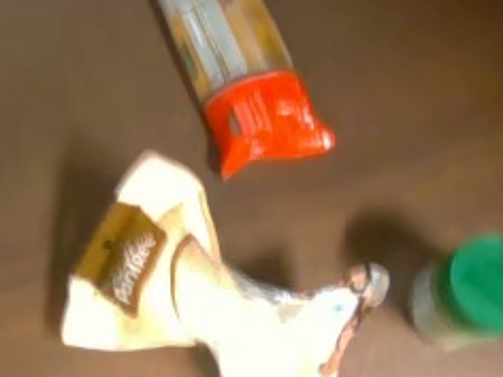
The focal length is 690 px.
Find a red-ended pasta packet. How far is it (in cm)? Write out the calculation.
Position in the image: (267, 126)
Edge pixels: (173, 35), (260, 1)
Apparent size = √((260 − 173)² + (35 − 1)²) = 93 px
Physical size ≈ 8.0 cm
Distance from the camera = focal length × physical size / apparent size = 690 × 8.0 / 93 = 59.4 cm
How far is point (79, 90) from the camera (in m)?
0.578
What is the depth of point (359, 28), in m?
0.624
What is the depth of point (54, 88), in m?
0.577
